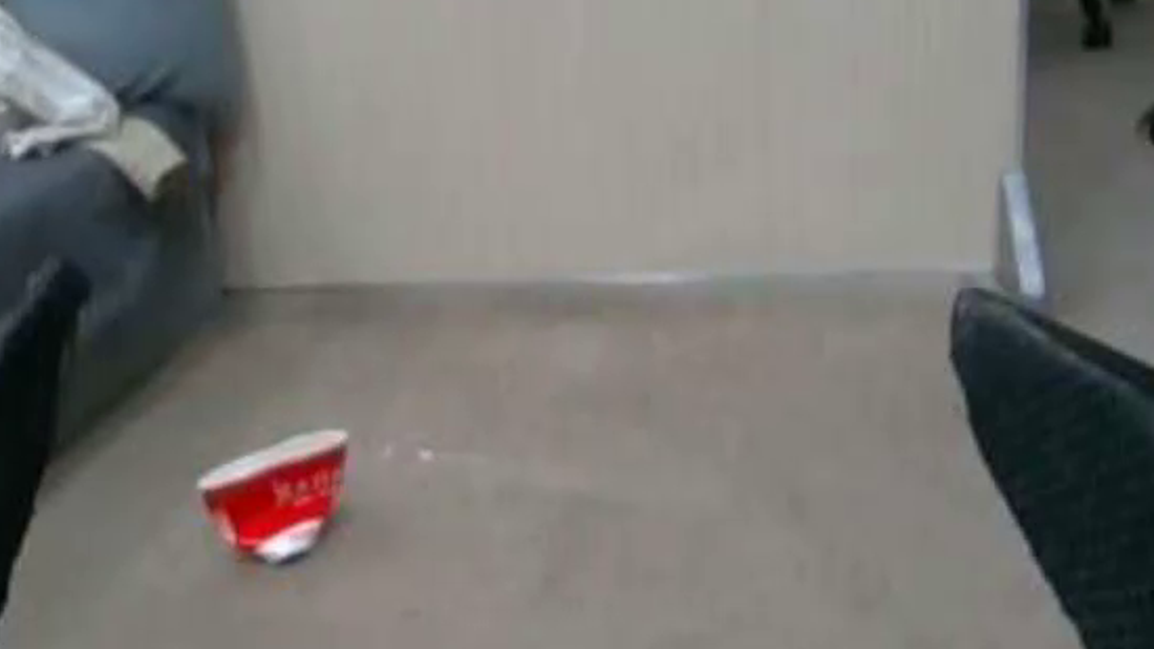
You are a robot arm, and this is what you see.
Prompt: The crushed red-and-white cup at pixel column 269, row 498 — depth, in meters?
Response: Its depth is about 1.068m.

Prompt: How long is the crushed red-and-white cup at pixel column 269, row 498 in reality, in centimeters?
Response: Around 13.6cm long.

